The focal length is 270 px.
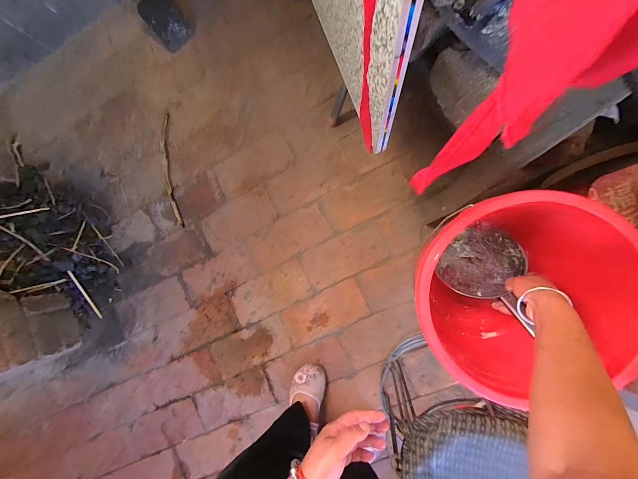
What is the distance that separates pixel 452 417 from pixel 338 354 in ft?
1.22

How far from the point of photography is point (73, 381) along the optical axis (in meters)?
0.91

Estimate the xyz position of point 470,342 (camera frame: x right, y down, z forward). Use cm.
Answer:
(33.1, 22.5, 58.8)

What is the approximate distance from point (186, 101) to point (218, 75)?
0.404 feet

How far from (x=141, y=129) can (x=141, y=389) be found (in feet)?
2.63

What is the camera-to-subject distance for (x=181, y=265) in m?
0.82

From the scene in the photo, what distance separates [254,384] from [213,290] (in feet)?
0.99

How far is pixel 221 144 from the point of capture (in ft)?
2.56

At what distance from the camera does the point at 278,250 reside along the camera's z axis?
772mm

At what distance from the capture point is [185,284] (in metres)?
0.81

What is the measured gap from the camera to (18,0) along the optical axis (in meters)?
0.69

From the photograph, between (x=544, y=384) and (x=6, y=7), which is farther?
(x=6, y=7)

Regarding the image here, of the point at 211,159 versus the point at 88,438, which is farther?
the point at 88,438

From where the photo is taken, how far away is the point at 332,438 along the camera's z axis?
33.9 centimetres

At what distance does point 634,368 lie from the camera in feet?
1.21

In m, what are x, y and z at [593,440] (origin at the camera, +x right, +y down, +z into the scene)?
(0.234, 0.171, 0.229)

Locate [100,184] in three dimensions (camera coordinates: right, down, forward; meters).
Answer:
(-0.683, -0.172, 0.840)

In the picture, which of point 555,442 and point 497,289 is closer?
point 555,442

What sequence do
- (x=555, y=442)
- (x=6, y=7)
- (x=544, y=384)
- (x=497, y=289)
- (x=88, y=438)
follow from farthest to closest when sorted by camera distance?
(x=88, y=438), (x=6, y=7), (x=497, y=289), (x=544, y=384), (x=555, y=442)

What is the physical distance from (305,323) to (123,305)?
59.2 cm

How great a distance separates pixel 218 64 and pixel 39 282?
86.3 cm

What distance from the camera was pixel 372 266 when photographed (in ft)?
2.39

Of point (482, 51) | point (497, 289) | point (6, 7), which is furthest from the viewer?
point (6, 7)
